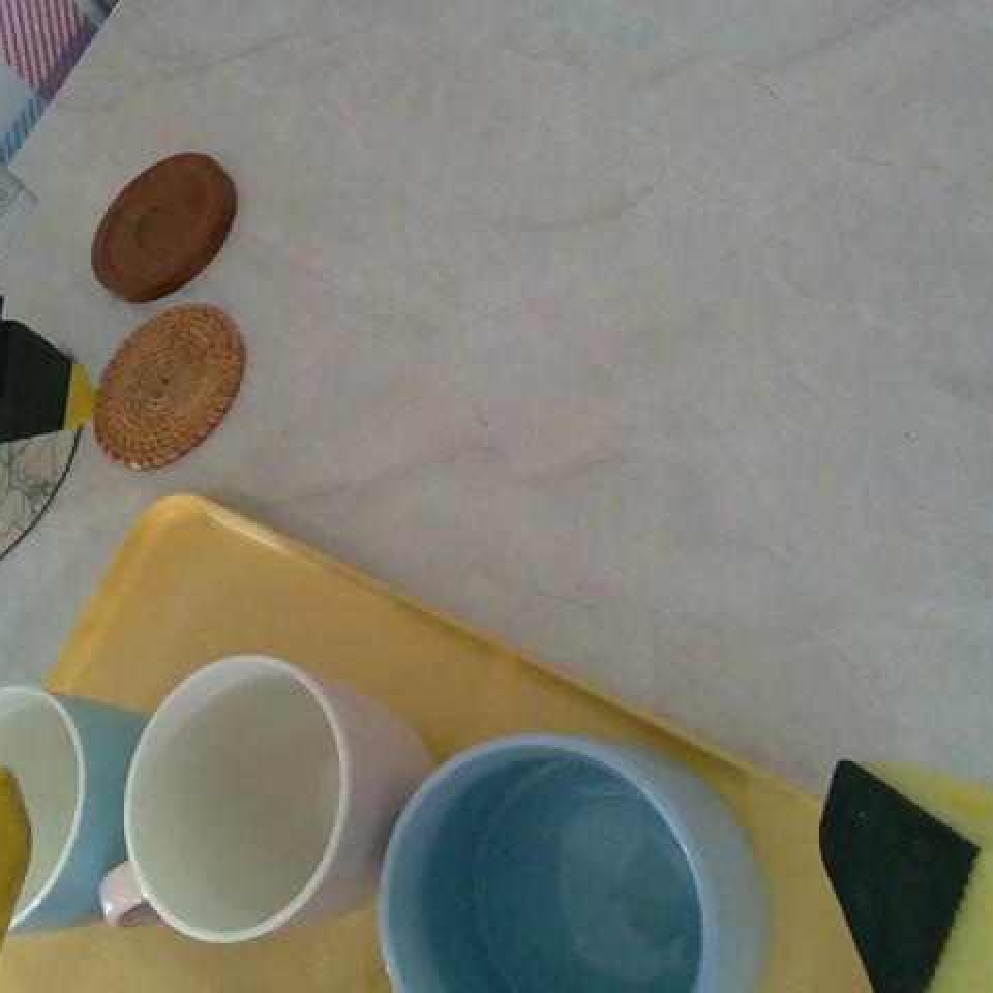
### is the woven coaster at pixel (x=170, y=381) on the gripper's right side
nope

### Tell me how far into the scene the blue cup at pixel (x=557, y=863) sits, measured from the camera. A rough figure will do.
286 millimeters

### vertical offset of the blue cup at pixel (x=557, y=863) from the tool axis in the end effector's frame? A rough figure will do.
down by 170 millimeters

